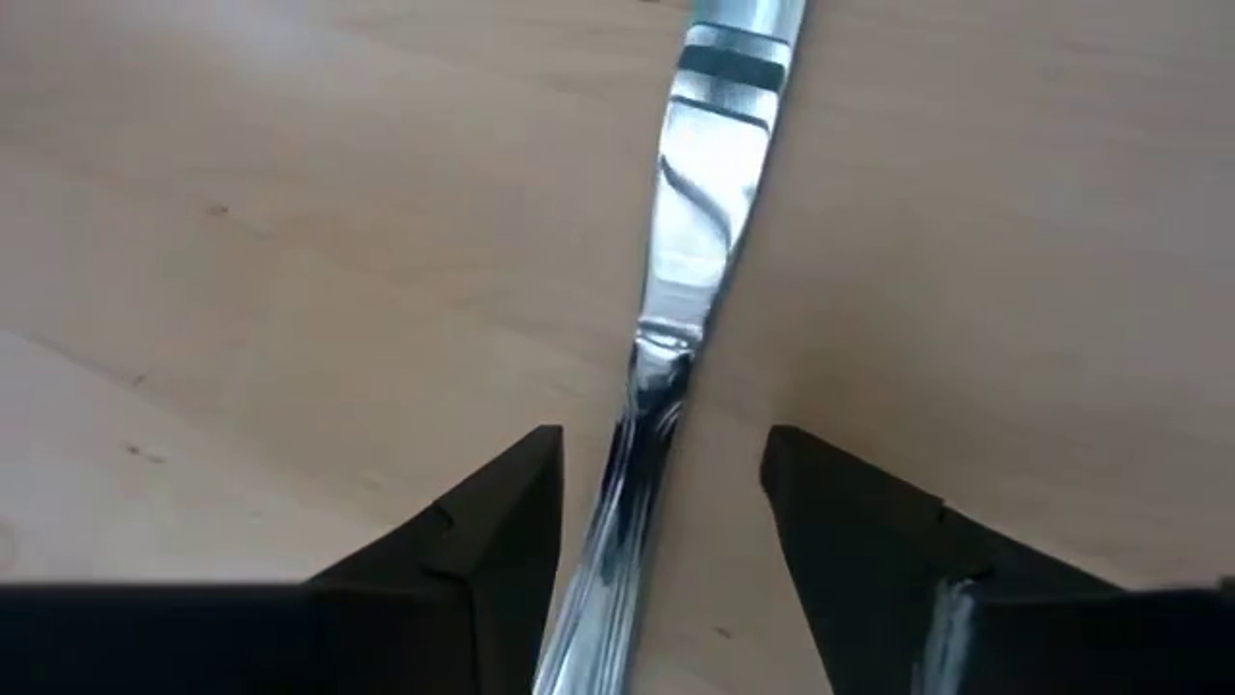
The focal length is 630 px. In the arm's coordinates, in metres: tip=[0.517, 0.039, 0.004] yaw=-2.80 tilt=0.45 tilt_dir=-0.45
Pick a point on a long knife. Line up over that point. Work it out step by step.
Long knife: pixel (736, 60)
Going straight down, the gripper lands at: (683, 444)
Offset right in the picture ≈ 0.009 m
Offset up in the picture ≈ 0.067 m
Picture right, in the arm's axes = (cos(yaw), sin(yaw)) = (cos(-2.80), sin(-2.80)) = (-0.942, -0.335)
Picture up, in the arm's axes = (-sin(yaw), cos(yaw)) = (0.335, -0.942)
Move = offset right * picture right + offset up * picture up = 0.009 * (-0.942, -0.335) + 0.067 * (0.335, -0.942) = (0.014, -0.066) m
New position = tip + move = (0.517, 0.039) + (0.014, -0.066) = (0.531, -0.027) m
Length of the move = sqrt(0.014^2 + (-0.066)^2) = 0.067 m
Lined up already (within 0.02 m)? 0.067 >= 0.02, so no
